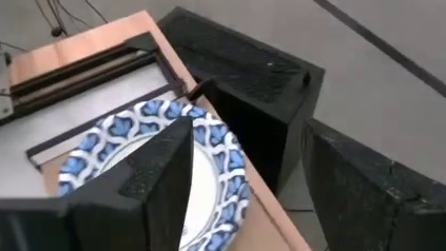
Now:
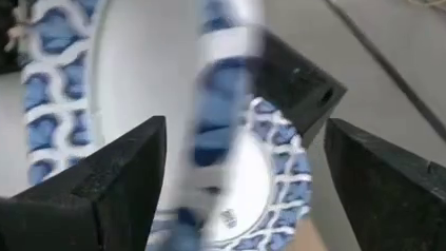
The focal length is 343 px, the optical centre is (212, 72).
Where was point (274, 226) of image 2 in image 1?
[216, 226]
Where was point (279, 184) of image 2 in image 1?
[222, 183]
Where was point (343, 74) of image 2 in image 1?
[330, 55]
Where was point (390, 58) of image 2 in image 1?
[373, 28]
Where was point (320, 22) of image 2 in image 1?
[296, 10]
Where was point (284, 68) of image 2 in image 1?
[259, 64]
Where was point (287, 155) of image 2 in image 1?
[223, 154]
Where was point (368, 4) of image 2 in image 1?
out of view
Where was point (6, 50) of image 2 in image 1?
out of view
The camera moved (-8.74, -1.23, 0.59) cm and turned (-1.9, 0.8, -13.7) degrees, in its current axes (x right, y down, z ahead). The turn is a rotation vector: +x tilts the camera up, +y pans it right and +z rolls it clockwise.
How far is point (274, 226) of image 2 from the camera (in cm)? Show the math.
In image 1: (216, 226)
Lens distortion: small
Corrected for the turn = (216, 226) rotated by (1.9, -0.8, 13.7) degrees = (176, 209)
Disparity in x = 176 - 274 = -98 px
Pixels from centre = 176 - 212 = -36 px
Depth = (focal length · move right - pixels from centre · move ahead) / disparity = (343 · (-8.74) - (-36) · 0.59) / (-98) = (-2997.82 - (-21.24)) / (-98) = -2976.58 / (-98) = 30.4 cm
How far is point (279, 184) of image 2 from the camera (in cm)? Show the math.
In image 1: (222, 183)
Lens distortion: small
Corrected for the turn = (222, 183) rotated by (1.9, -0.8, 13.7) degrees = (192, 169)
Disparity in x = 192 - 279 = -87 px
Pixels from centre = 192 - 212 = -20 px
Depth = (focal length · move right - pixels from centre · move ahead) / disparity = (343 · (-8.74) - (-20) · 0.59) / (-87) = (-2997.82 - (-11.8)) / (-87) = -2986.02 / (-87) = 34.3 cm
